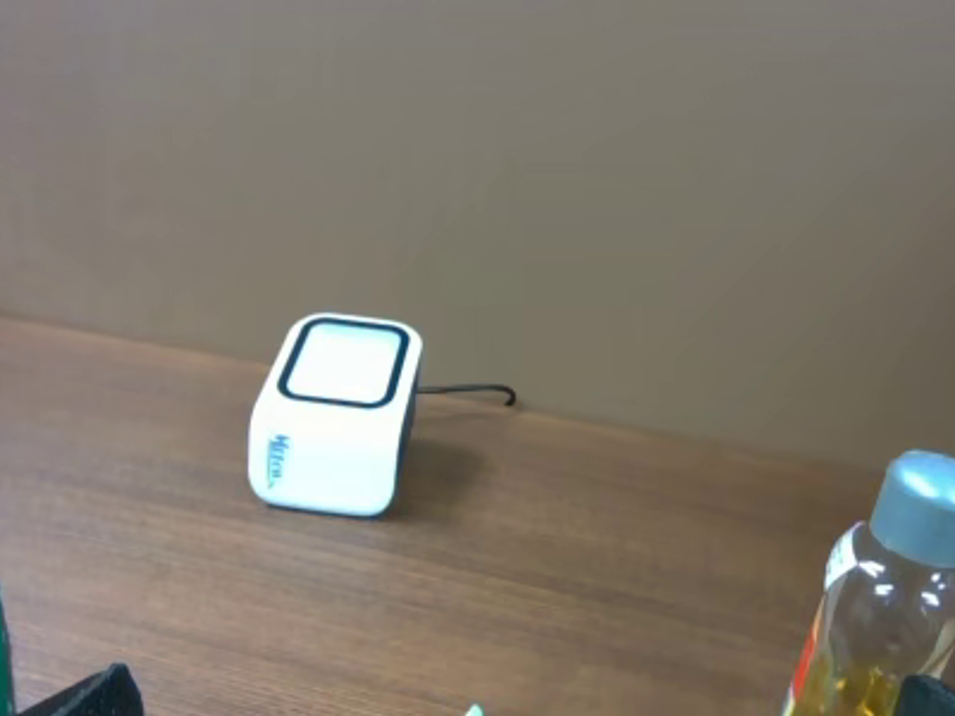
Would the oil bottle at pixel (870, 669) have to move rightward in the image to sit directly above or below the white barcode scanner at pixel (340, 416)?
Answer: no
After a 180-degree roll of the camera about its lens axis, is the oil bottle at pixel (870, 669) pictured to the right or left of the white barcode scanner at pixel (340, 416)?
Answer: left
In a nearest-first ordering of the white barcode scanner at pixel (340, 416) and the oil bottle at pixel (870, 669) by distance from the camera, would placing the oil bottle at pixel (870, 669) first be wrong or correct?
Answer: correct
